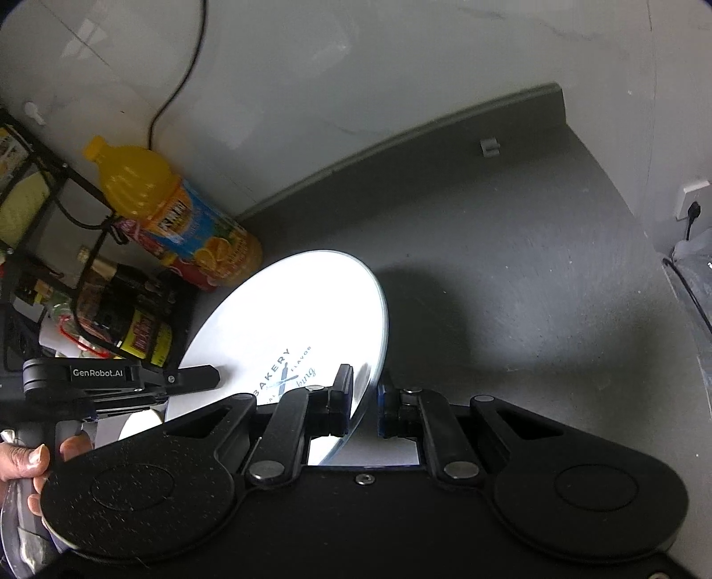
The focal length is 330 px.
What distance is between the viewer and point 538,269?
0.245 m

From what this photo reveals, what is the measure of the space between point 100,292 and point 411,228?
1.404ft

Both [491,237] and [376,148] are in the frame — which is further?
[376,148]

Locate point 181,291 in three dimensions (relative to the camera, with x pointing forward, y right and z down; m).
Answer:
(0.489, -0.305, -0.001)

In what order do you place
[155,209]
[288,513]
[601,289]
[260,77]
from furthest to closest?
[155,209] → [260,77] → [601,289] → [288,513]

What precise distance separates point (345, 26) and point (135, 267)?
0.482 m

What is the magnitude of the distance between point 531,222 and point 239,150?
334 mm

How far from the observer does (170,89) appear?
0.268 meters

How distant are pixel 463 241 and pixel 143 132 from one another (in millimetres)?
396

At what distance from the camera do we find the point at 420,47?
0.835 feet

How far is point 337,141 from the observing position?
0.353 m

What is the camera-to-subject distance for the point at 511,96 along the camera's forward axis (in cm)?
28.8

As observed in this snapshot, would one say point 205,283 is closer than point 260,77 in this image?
No

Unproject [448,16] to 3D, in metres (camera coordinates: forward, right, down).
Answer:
(0.222, 0.078, -0.259)

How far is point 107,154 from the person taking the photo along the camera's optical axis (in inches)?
10.29

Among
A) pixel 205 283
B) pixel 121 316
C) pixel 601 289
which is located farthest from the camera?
pixel 205 283

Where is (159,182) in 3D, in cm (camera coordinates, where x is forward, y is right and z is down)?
(30.4, -23.2, -12.3)

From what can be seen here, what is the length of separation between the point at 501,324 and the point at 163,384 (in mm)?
251

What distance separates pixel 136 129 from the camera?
0.299 meters

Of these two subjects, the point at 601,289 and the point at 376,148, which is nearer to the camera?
the point at 601,289

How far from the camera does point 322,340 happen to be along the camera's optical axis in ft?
0.580

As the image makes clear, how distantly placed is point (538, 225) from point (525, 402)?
155mm

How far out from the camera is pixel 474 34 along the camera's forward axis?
0.235 metres
